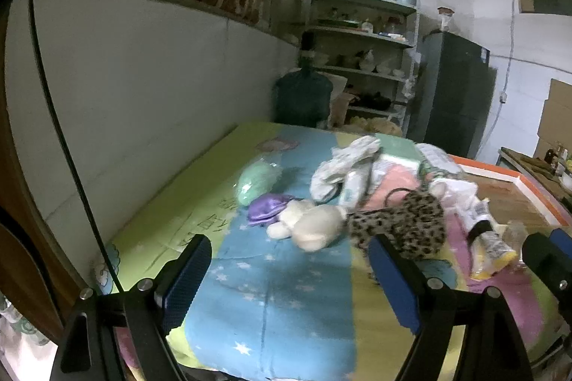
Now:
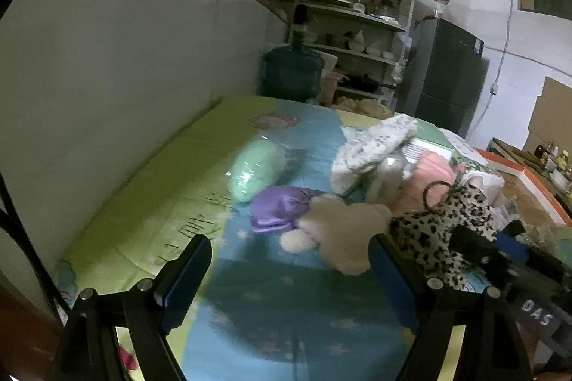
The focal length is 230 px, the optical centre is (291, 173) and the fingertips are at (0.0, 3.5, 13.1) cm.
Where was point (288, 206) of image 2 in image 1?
[272, 206]
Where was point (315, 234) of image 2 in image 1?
[289, 225]
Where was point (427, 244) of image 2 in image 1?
[373, 233]
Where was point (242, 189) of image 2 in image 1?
[243, 196]
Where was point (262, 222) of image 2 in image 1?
[254, 217]
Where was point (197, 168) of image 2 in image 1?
[211, 182]
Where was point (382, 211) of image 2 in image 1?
[339, 210]
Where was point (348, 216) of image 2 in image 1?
[312, 212]
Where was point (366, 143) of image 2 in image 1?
[331, 160]
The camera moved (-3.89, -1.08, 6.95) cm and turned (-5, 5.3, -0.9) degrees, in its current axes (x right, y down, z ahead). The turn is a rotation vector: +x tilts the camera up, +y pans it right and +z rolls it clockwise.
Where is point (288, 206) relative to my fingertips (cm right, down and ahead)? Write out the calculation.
Match in image 1: (272, 206)
Lens distortion: small
Corrected for the turn = (272, 206) rotated by (5, -5.3, 0.9) degrees = (250, 186)
Shift in x = 250 - 288 = -38 px
Pixels from centre = 250 - 291 = -41 px
Depth = (focal length * move right - pixels from centre * move ahead) / shift = (230 * (-3.89) - (-41) * 6.95) / (-38) = (-894.7 - (-284.95)) / (-38) = -609.75 / (-38) = 16.0 cm
Right of the camera = (x - centre x) * depth / focal length = (288 - 291) * 16.0 / 230 = -0.2 cm
Down from the camera = (y - centre y) * depth / focal length = (206 - 173) * 16.0 / 230 = 2.3 cm
Offset = (right, down, depth) - fingertips = (-0.2, 2.3, 16.0) - (0.0, 3.5, 13.1) = (-0.2, -1.2, 2.9) cm
Between the fingers? no
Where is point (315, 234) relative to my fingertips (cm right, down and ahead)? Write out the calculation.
Match in image 1: (289, 225)
Lens distortion: small
Corrected for the turn = (289, 225) rotated by (5, -5.3, 0.9) degrees = (267, 204)
Shift in x = 267 - 315 = -48 px
Pixels from centre = 267 - 291 = -24 px
Depth = (focal length * move right - pixels from centre * move ahead) / shift = (230 * (-3.89) - (-24) * 6.95) / (-48) = (-894.7 - (-166.8)) / (-48) = -727.9 / (-48) = 15.2 cm
Right of the camera ~ 1.7 cm
Down from the camera ~ 4.2 cm
Offset = (right, down, depth) - fingertips = (1.7, 4.2, 15.2) - (0.0, 3.5, 13.1) = (1.7, 0.7, 2.1) cm
Between the fingers? no
